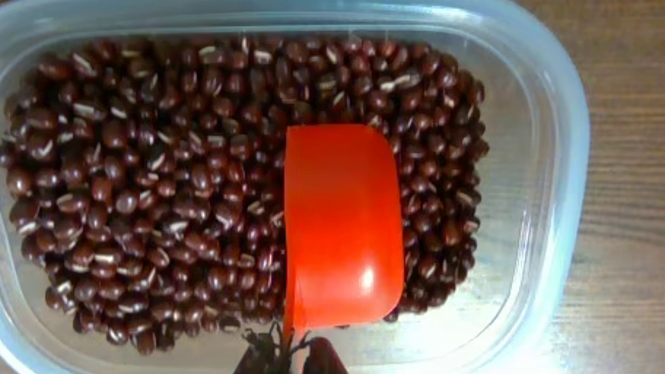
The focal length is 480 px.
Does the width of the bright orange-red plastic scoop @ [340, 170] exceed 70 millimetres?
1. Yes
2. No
2.
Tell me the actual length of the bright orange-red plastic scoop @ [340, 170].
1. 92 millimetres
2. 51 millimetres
2.
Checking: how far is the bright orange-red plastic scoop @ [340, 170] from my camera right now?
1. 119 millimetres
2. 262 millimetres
1.
